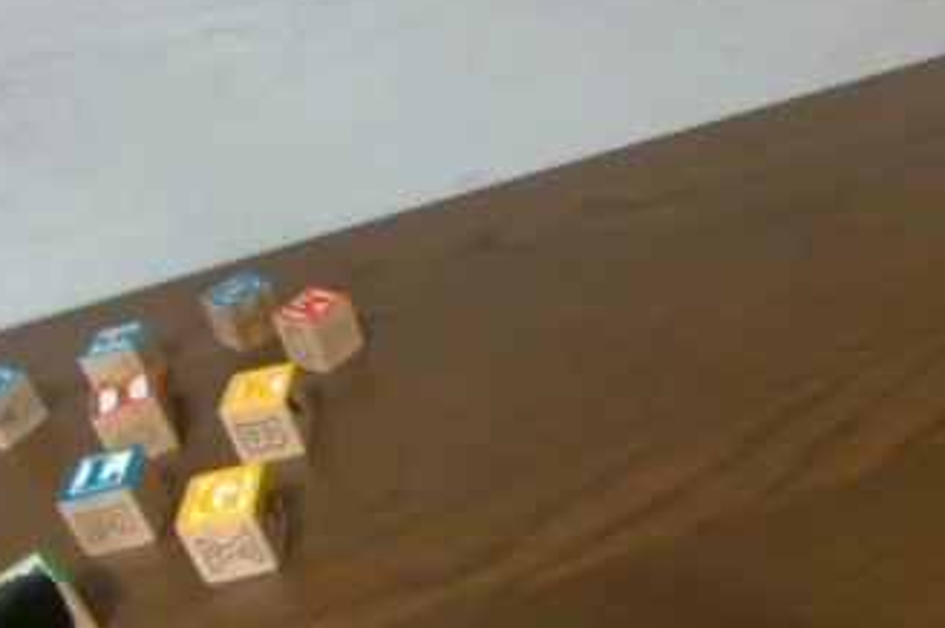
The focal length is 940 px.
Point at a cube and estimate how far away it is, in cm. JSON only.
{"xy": [110, 499], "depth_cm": 37.0}
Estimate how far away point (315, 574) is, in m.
0.351
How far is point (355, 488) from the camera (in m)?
0.389
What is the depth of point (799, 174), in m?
0.556
